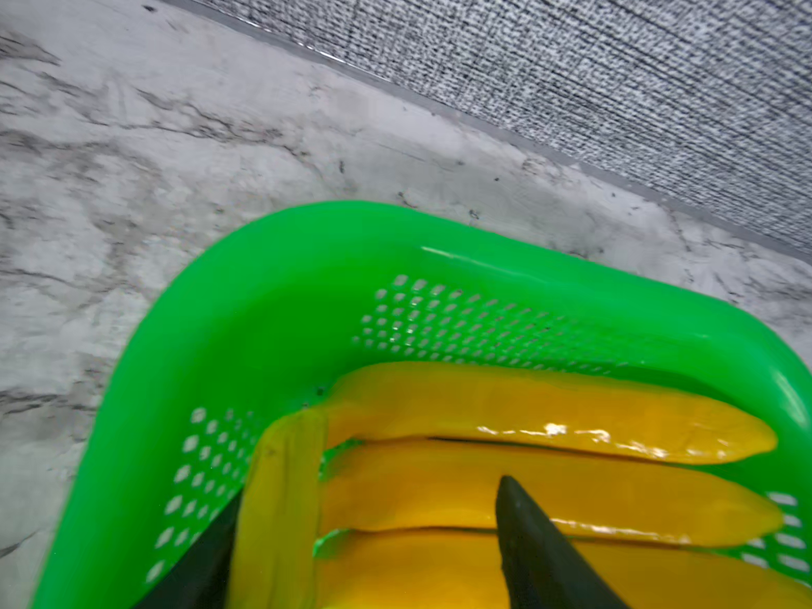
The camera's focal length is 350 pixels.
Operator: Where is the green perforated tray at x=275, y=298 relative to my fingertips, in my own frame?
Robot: Left 1.3 inches, up 1.6 inches, forward 1.3 inches.
